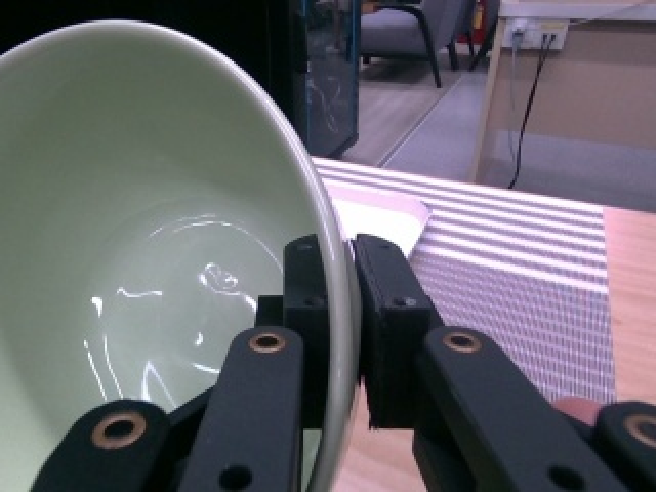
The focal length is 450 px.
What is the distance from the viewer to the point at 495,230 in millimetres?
435

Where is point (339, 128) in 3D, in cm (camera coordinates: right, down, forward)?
(4.6, -52.3, 198.2)

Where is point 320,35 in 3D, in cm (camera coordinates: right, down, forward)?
(-3.0, -81.8, 172.9)

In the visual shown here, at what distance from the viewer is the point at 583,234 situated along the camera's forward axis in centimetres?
42.6

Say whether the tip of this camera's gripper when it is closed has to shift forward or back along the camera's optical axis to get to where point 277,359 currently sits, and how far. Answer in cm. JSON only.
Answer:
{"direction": "back", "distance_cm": 4.7}

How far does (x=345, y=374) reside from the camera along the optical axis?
76 millimetres

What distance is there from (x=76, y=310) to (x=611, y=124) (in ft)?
5.311

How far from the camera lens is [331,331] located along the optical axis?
7.7cm

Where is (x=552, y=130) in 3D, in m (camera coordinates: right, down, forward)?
(0.724, -0.376, 1.481)

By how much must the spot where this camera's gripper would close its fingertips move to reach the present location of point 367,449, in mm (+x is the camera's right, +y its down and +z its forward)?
(20, 108, 139)

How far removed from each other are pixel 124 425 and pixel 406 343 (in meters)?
0.044

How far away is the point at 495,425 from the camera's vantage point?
0.054 metres

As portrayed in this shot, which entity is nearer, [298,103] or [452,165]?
[298,103]

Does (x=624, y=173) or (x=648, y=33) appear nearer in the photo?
(x=648, y=33)

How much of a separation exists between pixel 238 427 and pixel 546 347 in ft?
1.015

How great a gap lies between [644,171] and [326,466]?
2.297 meters

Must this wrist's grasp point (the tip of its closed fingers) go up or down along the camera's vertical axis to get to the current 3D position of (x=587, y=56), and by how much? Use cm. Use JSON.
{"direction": "up", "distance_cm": 56.2}

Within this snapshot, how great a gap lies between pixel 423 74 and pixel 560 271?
3.207 m

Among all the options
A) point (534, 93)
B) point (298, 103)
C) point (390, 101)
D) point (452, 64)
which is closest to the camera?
point (534, 93)

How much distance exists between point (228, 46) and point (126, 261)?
140.0 cm

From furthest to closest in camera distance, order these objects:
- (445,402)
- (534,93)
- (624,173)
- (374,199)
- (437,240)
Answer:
(624,173) → (534,93) → (374,199) → (437,240) → (445,402)

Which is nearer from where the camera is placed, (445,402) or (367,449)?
(445,402)

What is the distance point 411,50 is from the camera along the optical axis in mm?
2978

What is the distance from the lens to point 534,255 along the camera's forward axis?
40.1 centimetres

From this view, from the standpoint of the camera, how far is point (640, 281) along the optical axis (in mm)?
370

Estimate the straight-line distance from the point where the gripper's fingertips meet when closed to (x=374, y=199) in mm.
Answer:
360

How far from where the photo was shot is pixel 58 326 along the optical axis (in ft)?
0.537
